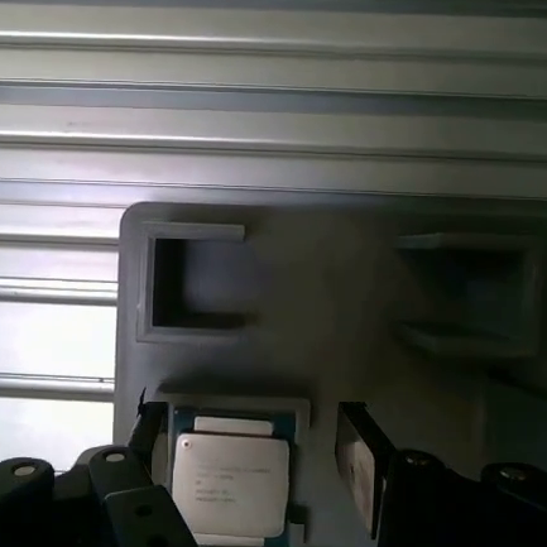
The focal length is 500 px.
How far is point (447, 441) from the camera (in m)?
0.194
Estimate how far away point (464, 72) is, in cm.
19.5
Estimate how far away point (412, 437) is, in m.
0.195
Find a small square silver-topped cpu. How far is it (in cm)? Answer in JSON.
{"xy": [229, 478], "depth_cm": 18.1}
